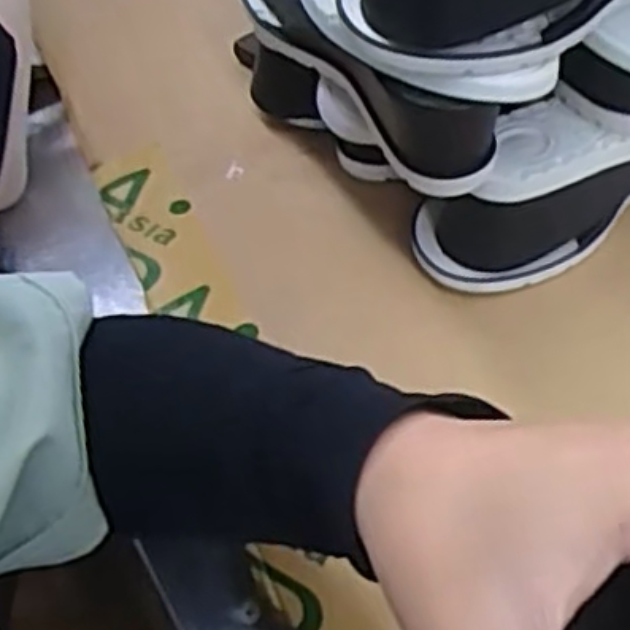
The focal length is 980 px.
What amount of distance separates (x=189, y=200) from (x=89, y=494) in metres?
0.258

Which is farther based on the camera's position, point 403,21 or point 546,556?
point 403,21

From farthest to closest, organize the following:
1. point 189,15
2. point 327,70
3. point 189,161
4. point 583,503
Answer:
point 189,15, point 189,161, point 327,70, point 583,503

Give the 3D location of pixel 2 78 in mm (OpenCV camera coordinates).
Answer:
(-169, -130, 554)

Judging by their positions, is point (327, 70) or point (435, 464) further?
point (327, 70)

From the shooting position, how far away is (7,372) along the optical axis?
1.090 feet

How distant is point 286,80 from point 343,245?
0.126 metres

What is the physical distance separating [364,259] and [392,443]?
12.16 inches

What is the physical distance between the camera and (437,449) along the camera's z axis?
0.727ft

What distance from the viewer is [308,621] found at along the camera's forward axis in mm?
405

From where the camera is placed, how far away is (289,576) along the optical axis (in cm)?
41.9

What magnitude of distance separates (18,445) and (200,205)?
0.277 m

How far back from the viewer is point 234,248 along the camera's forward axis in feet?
1.811

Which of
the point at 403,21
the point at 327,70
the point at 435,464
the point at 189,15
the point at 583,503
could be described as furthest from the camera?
the point at 189,15

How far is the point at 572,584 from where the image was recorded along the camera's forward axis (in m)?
0.184

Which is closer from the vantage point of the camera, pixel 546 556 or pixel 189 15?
pixel 546 556

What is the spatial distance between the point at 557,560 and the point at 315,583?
0.243 metres

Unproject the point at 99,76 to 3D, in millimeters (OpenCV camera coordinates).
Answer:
(-140, -156, 654)

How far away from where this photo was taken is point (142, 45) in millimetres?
673

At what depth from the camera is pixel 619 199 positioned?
518 millimetres

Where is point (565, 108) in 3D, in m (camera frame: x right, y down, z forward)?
(0.134, -0.111, 0.510)

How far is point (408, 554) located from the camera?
20.7cm

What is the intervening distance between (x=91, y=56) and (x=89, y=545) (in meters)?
0.404
